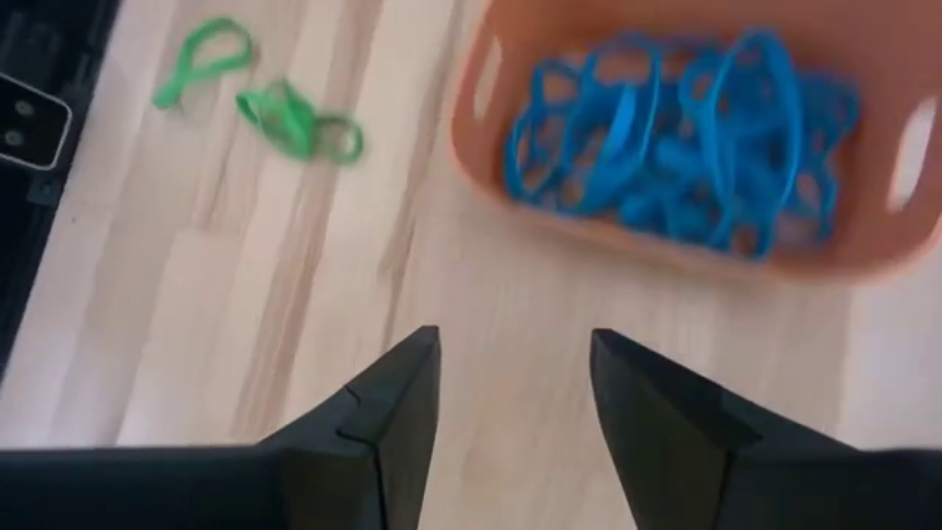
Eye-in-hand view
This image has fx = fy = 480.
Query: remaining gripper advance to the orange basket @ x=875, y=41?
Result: 8.8 centimeters
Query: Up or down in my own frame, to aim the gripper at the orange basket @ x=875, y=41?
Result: up
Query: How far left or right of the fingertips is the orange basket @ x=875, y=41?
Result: 13.0 centimeters right
